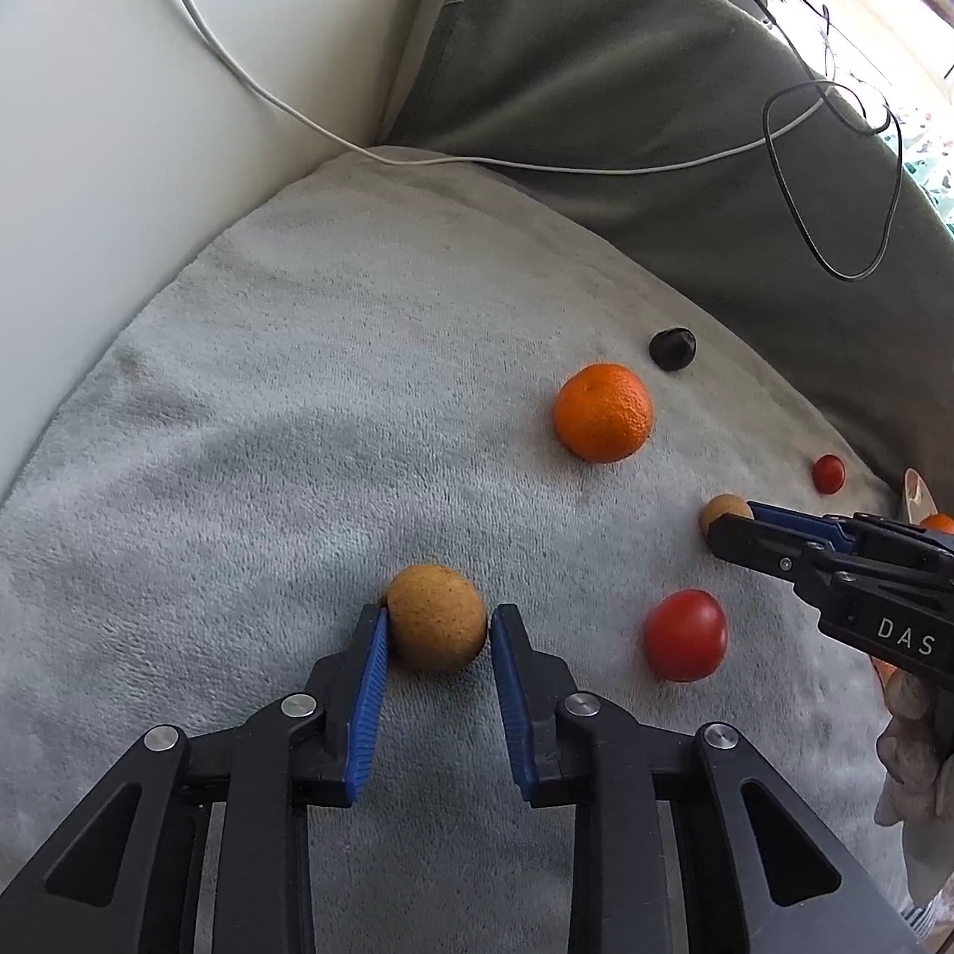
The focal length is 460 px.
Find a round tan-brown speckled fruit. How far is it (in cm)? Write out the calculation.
Location: (434, 608)
Opposite edges: (428, 564), (446, 672)
Size in the image = sqrt((446 - 428)^2 + (672 - 564)^2) = 109 px
Physical size ≈ 2.8 cm
Depth = focal length * physical size / size in the image = 460 * 2.8 / 109 = 11.8 cm
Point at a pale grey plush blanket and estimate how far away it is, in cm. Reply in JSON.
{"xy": [326, 411], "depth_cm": 14.3}
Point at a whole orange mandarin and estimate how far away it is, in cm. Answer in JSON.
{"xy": [601, 407], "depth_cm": 14.8}
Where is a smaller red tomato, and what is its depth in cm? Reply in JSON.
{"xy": [826, 472], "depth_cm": 21.4}
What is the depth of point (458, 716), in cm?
11.8
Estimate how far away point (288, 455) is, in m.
0.133
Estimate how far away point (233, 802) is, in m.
0.052
